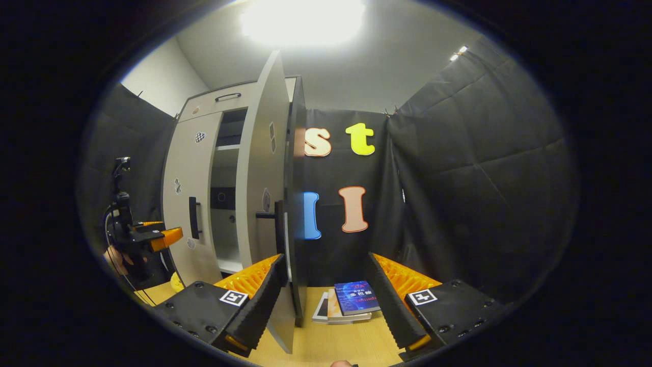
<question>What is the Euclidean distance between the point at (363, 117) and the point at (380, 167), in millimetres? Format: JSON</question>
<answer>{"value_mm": 436}</answer>
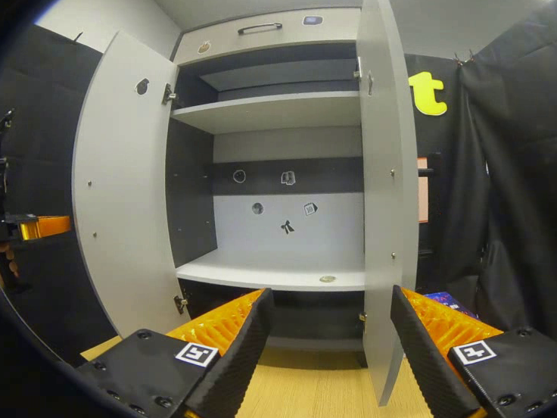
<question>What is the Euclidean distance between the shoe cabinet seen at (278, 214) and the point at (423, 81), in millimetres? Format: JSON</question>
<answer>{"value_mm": 934}</answer>
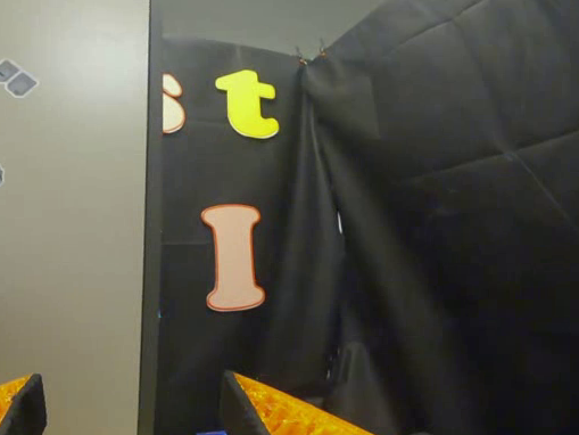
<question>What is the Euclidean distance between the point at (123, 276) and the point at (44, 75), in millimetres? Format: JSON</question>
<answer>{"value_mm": 257}</answer>
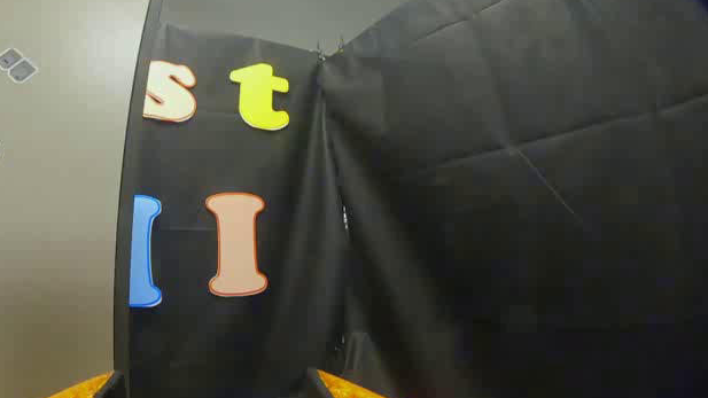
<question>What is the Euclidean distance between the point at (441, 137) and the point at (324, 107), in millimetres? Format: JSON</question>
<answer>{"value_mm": 432}</answer>
